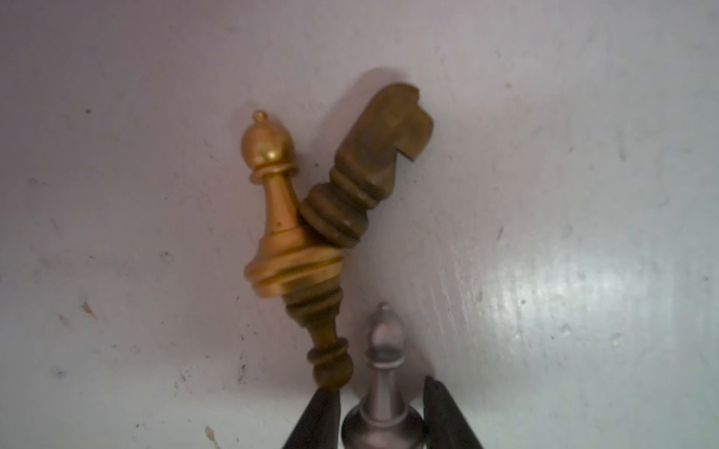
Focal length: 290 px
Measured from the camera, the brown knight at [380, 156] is 7 centimeters away.
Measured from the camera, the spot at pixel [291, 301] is 7 centimeters away.
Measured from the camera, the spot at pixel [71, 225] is 10 centimeters away.
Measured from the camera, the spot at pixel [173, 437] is 12 centimeters away.
